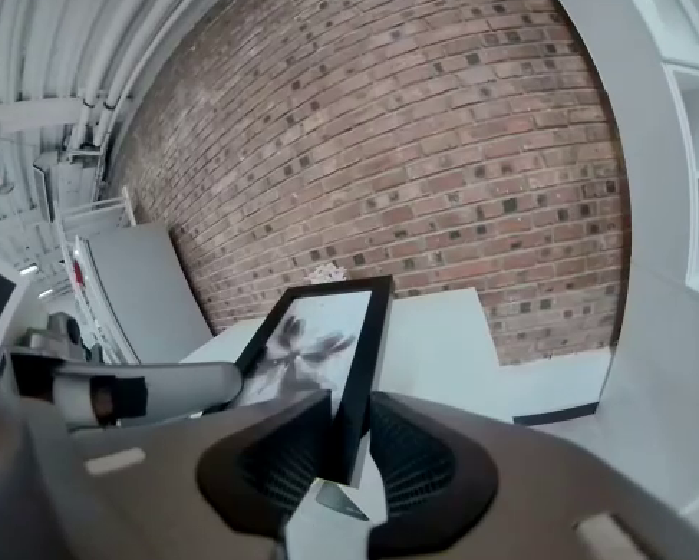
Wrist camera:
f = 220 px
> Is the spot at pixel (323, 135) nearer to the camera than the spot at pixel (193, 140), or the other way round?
The spot at pixel (323, 135).
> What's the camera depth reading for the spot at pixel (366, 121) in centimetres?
61.1 centimetres.
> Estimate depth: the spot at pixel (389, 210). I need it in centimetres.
69.0 centimetres.
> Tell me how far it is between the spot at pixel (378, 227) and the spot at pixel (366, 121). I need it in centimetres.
35.4 centimetres.
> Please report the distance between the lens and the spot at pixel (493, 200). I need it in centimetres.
56.2 centimetres.
